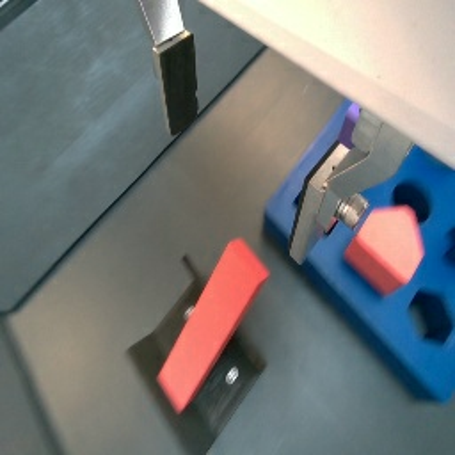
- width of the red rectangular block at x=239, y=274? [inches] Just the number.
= 1.7
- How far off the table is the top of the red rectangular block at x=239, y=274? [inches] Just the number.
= 4.5
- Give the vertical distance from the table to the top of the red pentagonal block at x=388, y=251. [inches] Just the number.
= 4.0
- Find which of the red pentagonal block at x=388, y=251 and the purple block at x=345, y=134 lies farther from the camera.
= purple block
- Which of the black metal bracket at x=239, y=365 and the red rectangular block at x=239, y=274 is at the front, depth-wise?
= red rectangular block
